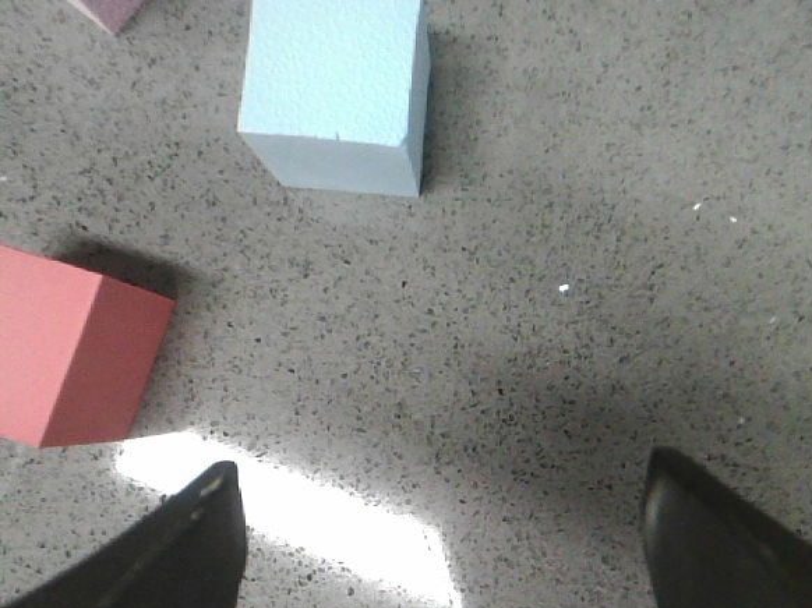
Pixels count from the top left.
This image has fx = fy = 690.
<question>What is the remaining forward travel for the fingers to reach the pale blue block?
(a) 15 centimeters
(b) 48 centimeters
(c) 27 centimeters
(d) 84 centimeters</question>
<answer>a</answer>
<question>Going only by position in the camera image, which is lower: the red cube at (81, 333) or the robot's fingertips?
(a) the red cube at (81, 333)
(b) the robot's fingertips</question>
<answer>b</answer>
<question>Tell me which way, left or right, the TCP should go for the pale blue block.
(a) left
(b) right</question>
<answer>a</answer>
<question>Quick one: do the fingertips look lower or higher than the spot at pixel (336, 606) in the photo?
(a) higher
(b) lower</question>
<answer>a</answer>
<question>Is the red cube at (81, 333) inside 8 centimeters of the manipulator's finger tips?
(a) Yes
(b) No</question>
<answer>b</answer>
